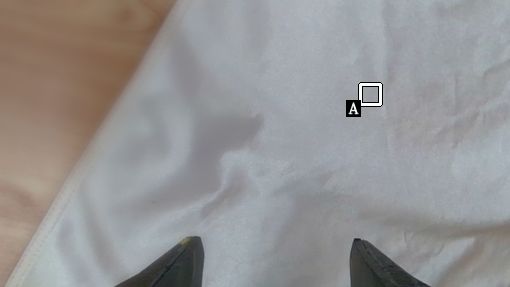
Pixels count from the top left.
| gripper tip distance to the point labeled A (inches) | 8 |
